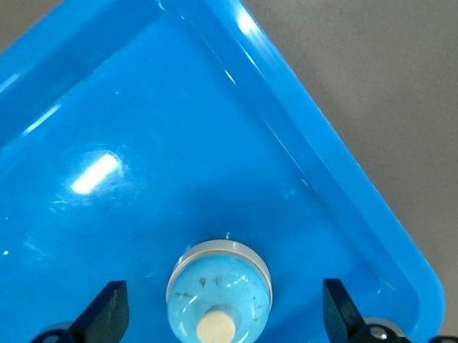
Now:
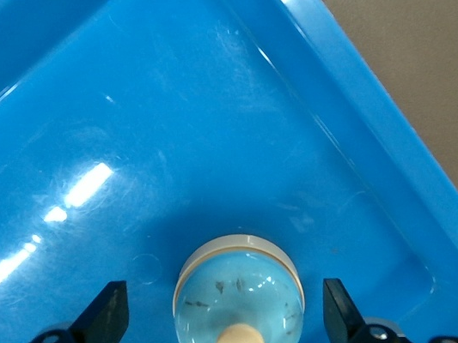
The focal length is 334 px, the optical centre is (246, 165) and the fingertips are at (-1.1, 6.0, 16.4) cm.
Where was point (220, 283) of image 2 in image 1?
[203, 279]
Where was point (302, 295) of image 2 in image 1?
[271, 290]
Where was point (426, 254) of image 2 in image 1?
[373, 260]
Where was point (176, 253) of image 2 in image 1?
[170, 253]
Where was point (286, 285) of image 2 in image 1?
[255, 283]
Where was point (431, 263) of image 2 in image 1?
[377, 268]
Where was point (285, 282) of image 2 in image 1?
[255, 280]
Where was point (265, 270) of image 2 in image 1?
[239, 270]
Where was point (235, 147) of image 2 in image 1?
[218, 167]
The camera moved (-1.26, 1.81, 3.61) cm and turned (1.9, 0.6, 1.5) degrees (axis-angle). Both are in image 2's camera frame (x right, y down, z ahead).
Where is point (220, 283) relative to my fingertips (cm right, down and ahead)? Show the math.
In image 1: (203, 279)
Lens distortion: small
Without the rotation = (203, 279) rotated by (-1.9, -0.6, -1.5) degrees = (202, 293)
Shift in x = 202 − 220 = -18 px
Pixels from centre = 202 − 246 = -44 px
Depth = (focal length × move right − pixels from centre × move ahead) ÷ shift = (334 × (-1.26) − (-44) × 3.61) ÷ (-18) = (-420.84 − (-158.84)) ÷ (-18) = -262 ÷ (-18) = 14.6 cm
Right of the camera = (x − centre x) × depth ÷ focal length = (220 − 246) × 14.6 ÷ 334 = -1.1 cm
Down from the camera = (y − centre y) × depth ÷ focal length = (283 − 165) × 14.6 ÷ 334 = 5.2 cm
From the fingertips = (right, down, depth) − fingertips = (-1.1, 5.2, 14.6) − (-1.1, 6.0, 16.4) = (0.0, -0.8, -1.8) cm
Between the fingers? yes
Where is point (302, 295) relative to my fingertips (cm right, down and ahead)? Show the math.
In image 1: (271, 290)
Lens distortion: small
Without the rotation = (271, 290) rotated by (-1.9, -0.6, -1.5) degrees = (271, 302)
Shift in x = 271 − 302 = -31 px
Pixels from centre = 271 − 246 = 25 px
Depth = (focal length × move right − pixels from centre × move ahead) ÷ shift = (334 × (-1.26) − 25 × 3.61) ÷ (-31) = (-420.84 − 90.25) ÷ (-31) = -511.09 ÷ (-31) = 16.5 cm
Right of the camera = (x − centre x) × depth ÷ focal length = (302 − 246) × 16.5 ÷ 334 = 2.8 cm
Down from the camera = (y − centre y) × depth ÷ focal length = (295 − 165) × 16.5 ÷ 334 = 6.4 cm
From the fingertips = (right, down, depth) − fingertips = (2.8, 6.4, 16.5) − (-1.1, 6.0, 16.4) = (3.9, 0.4, 0.1) cm
Between the fingers? maybe
